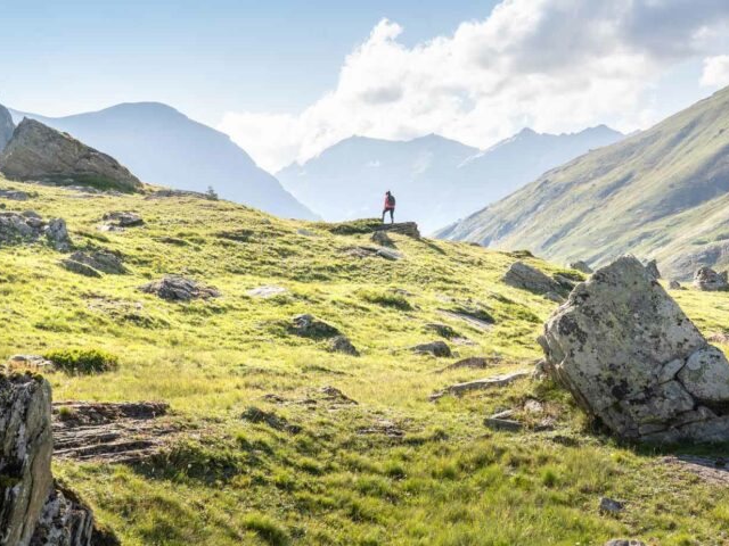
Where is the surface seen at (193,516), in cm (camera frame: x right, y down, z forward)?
(-389, 554, 1234)

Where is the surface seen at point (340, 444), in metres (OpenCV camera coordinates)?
(-0.79, 5.54, 17.56)

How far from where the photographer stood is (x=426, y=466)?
16.6 metres

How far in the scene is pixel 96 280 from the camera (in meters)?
39.1

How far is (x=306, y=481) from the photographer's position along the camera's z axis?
15182mm

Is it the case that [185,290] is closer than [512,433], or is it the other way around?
[512,433]

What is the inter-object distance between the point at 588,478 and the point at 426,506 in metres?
5.05

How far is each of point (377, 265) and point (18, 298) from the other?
122ft

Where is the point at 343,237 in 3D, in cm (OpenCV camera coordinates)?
(-303, -516, 7838)

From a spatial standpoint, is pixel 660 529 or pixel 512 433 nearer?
pixel 660 529

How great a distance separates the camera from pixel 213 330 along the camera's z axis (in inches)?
1330

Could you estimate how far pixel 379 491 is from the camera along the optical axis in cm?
1530

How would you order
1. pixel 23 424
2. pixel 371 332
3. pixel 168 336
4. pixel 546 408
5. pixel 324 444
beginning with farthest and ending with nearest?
pixel 371 332 → pixel 168 336 → pixel 546 408 → pixel 324 444 → pixel 23 424

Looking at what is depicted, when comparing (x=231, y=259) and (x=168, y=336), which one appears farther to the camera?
(x=231, y=259)

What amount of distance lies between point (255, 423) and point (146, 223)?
52403 millimetres

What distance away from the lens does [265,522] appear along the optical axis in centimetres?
1292

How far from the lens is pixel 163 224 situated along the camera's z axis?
64.4 metres

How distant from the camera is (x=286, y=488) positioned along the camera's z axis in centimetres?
1474

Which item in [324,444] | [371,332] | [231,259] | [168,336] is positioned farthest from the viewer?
[231,259]

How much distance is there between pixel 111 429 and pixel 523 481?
1185 cm

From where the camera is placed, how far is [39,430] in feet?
29.6

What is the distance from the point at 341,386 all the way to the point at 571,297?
1105 centimetres

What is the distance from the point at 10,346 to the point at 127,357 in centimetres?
479
